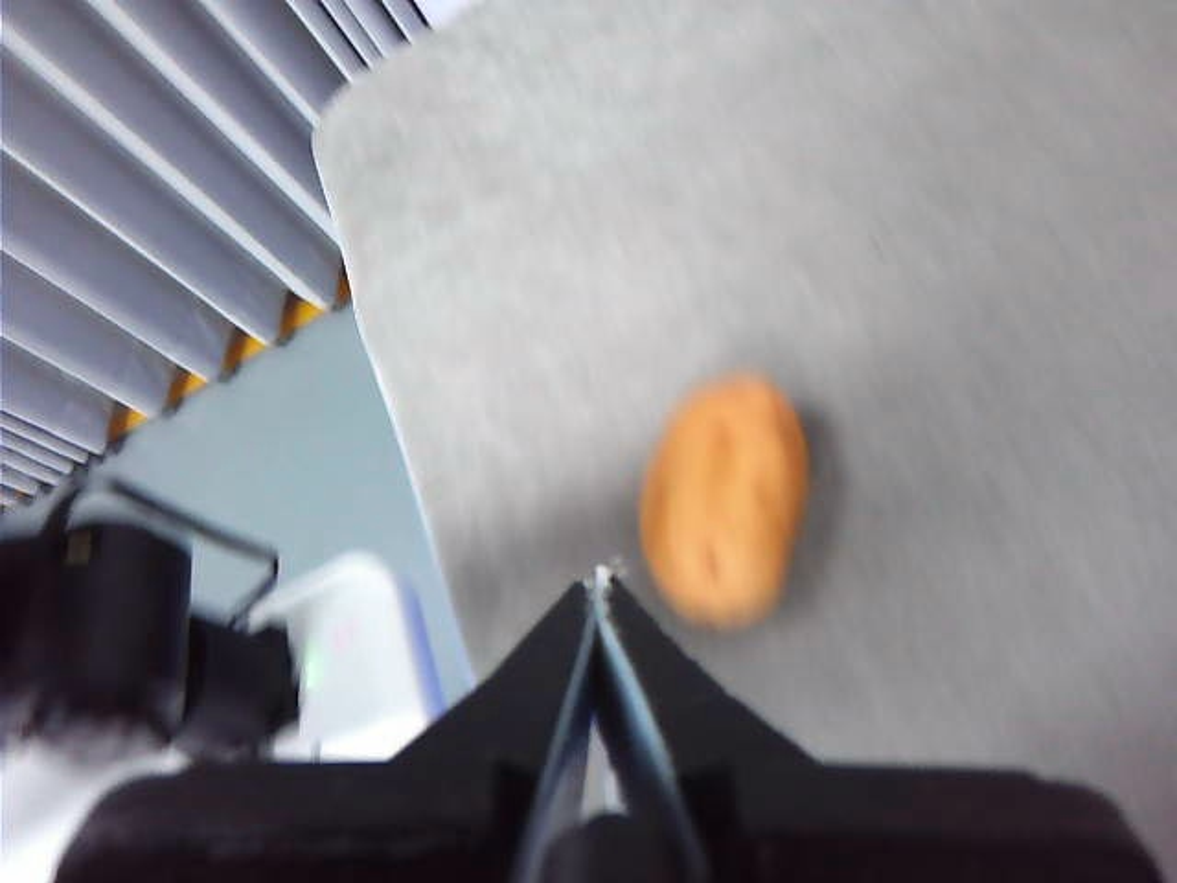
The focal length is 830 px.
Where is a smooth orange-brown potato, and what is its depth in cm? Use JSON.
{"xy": [727, 499], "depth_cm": 30.3}
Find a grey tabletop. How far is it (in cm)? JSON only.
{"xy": [957, 276], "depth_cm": 36.4}
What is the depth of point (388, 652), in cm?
38.0
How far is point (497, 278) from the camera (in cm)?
46.5
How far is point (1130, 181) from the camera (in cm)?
35.3
